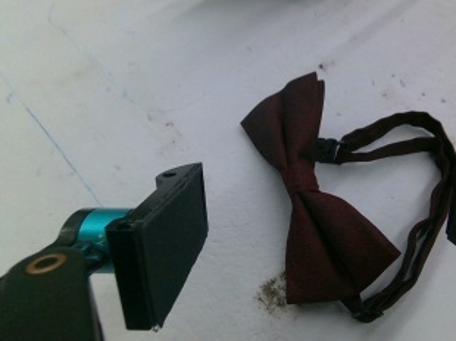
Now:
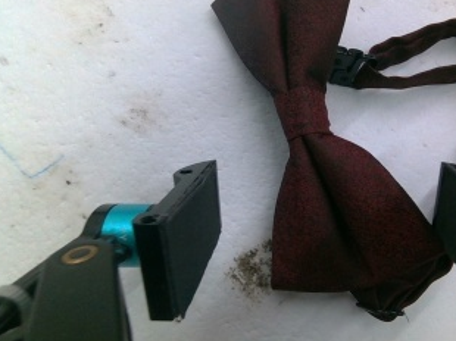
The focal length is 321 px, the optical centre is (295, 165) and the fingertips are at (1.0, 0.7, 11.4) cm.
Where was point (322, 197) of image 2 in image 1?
[315, 230]
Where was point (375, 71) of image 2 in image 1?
[347, 151]
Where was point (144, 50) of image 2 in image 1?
[199, 154]
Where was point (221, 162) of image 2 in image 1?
[249, 219]
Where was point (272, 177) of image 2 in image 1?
[284, 227]
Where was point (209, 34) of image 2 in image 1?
[239, 140]
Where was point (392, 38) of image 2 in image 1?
[356, 130]
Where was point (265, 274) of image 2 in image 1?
[282, 296]
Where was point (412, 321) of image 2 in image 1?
[400, 330]
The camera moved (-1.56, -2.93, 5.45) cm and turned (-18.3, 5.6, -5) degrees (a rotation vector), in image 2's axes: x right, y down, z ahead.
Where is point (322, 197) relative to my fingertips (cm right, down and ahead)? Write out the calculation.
Same point in image 1: (315, 230)
Lens distortion: small
Corrected for the turn = (315, 230) rotated by (18.3, -5.6, 5) degrees = (282, 127)
Parallax in y = 127 - 197 = -70 px
Pixels from centre = 127 - 165 = -38 px
Depth = (focal length * move down - pixels from centre * move ahead) / parallax = (321 * (-2.93) - (-38) * 5.45) / (-70) = (-940.53 - (-207.1)) / (-70) = -733.43 / (-70) = 10.5 cm
Right of the camera = (x - centre x) * depth / focal length = (322 - 295) * 10.5 / 321 = 0.9 cm
Down from the camera = (y - centre y) * depth / focal length = (197 - 165) * 10.5 / 321 = 1.0 cm
From the fingertips = (right, down, depth) - fingertips = (0.9, 1.0, 10.5) - (1.0, 0.7, 11.4) = (-0.1, 0.3, -0.9) cm
Is that point where the fingertips would close? yes
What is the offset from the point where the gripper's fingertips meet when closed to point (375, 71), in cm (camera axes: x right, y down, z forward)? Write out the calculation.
Same point in image 1: (347, 151)
Lens distortion: small
Corrected for the turn = (347, 151) rotated by (18.3, -5.6, 5) degrees = (323, 48)
Parallax in x = 323 - 375 = -52 px
Pixels from centre = 323 - 295 = 28 px
Depth = (focal length * move right - pixels from centre * move ahead) / parallax = (321 * (-1.56) - 28 * 5.45) / (-52) = (-500.76 - 152.6) / (-52) = -653.36 / (-52) = 12.6 cm
Right of the camera = (x - centre x) * depth / focal length = (375 - 295) * 12.6 / 321 = 3.1 cm
Down from the camera = (y - centre y) * depth / focal length = (71 - 165) * 12.6 / 321 = -3.7 cm
From the fingertips = (right, down, depth) - fingertips = (3.1, -3.7, 12.6) - (1.0, 0.7, 11.4) = (2.1, -4.4, 1.2) cm
Is that point where the fingertips would close? no
